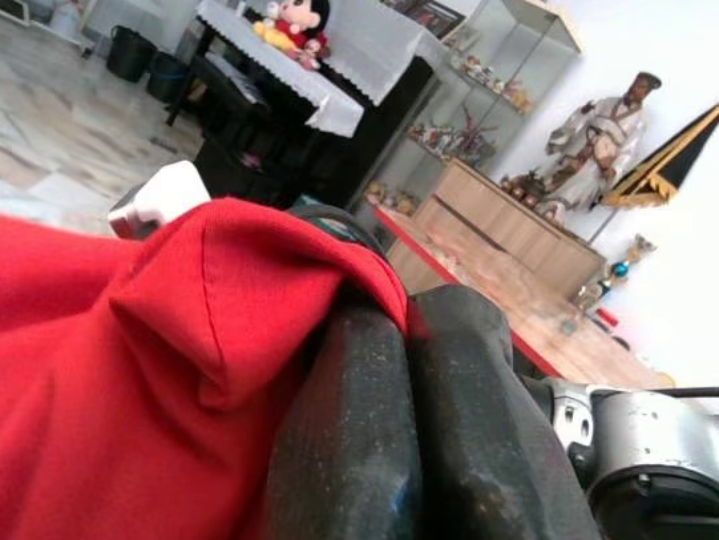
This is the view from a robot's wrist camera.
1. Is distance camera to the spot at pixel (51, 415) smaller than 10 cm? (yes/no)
yes
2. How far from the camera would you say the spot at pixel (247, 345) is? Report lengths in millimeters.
72 mm
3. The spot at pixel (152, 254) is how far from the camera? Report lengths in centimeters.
8.0 cm
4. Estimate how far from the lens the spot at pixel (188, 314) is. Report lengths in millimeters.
71 mm
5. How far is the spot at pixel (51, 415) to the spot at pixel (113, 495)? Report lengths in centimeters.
1.5 cm
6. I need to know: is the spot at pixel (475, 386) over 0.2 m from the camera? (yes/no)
no
